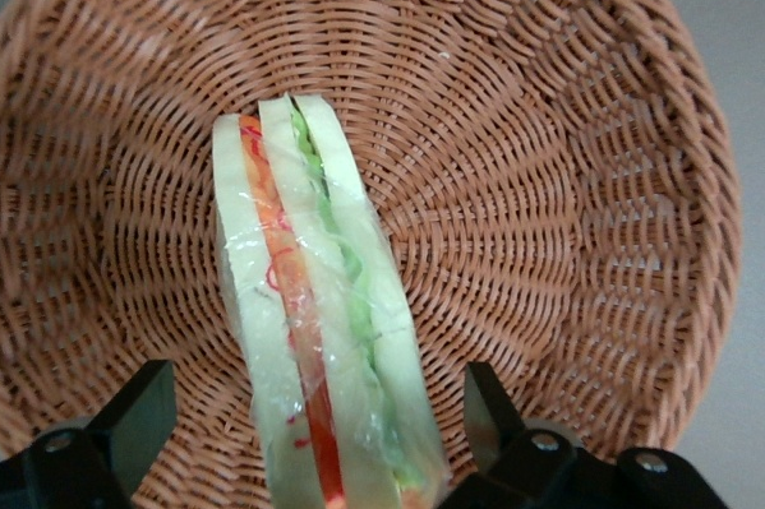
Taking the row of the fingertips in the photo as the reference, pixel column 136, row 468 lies below it.
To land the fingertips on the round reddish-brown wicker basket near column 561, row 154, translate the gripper 103 millimetres to the right, 67 millimetres up and 69 millimetres forward.
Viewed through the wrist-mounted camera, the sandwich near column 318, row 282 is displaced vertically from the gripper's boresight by 35 millimetres up.
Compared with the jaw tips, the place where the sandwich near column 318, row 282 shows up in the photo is higher.
